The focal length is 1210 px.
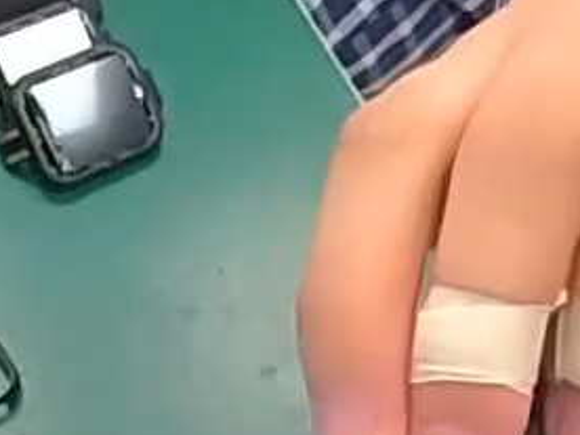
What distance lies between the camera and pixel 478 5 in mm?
749

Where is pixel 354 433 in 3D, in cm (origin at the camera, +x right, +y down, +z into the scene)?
(0.9, 2.9, 16.1)

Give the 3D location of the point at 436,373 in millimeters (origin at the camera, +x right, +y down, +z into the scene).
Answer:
(19, 20, 157)

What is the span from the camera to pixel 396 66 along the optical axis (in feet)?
2.445

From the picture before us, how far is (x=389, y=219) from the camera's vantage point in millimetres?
163

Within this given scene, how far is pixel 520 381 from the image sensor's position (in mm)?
156

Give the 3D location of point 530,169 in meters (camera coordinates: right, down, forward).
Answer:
(0.031, -0.006, 0.161)

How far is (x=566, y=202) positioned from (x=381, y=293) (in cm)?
2.6

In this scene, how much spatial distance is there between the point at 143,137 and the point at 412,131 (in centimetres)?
22.2

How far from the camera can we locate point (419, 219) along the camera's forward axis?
0.164 m

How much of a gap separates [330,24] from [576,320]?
21.60 inches

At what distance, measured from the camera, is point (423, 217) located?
0.164 meters

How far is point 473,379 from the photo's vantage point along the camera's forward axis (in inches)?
6.12

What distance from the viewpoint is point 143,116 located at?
382 millimetres

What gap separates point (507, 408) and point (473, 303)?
14mm

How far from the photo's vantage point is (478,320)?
0.157 meters
